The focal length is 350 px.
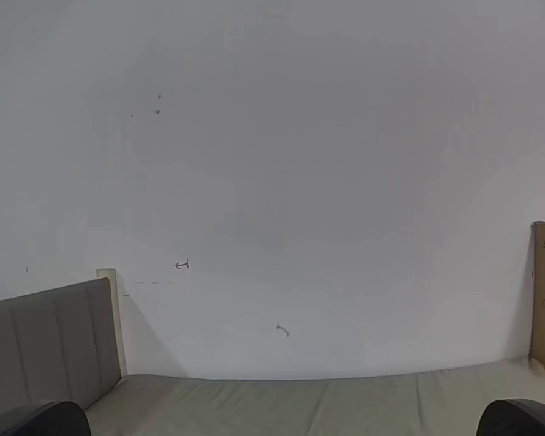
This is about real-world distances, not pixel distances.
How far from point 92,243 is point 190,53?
30.30 inches

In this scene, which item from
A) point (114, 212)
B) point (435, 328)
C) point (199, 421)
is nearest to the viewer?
point (199, 421)

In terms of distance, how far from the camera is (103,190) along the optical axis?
3.795 ft

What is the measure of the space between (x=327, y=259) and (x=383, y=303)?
0.762 ft

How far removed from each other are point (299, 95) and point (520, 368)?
46.39 inches

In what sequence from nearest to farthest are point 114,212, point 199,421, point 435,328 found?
point 199,421
point 435,328
point 114,212

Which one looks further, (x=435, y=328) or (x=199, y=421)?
(x=435, y=328)

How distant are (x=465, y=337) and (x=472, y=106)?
0.80m

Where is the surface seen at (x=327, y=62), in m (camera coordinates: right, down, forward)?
(0.183, -0.531, 1.103)

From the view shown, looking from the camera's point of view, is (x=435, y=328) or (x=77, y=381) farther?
(x=435, y=328)

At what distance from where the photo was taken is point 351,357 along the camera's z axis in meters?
1.05

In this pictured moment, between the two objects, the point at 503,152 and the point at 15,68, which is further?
the point at 15,68

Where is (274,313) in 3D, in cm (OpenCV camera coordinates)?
(0.6, 30.6, 108.3)

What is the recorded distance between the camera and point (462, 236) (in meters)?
1.04

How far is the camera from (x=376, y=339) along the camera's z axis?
3.436ft

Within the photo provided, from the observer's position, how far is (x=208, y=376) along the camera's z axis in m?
1.09

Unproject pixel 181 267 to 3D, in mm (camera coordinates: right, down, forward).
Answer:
(-302, 164, 1119)

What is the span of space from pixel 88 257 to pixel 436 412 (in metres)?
1.22

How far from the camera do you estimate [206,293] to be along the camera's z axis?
1107 mm

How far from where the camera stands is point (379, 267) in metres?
1.06

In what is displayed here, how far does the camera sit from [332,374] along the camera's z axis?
1055 millimetres

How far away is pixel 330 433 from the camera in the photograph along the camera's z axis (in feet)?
2.30

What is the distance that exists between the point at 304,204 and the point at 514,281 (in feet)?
2.60
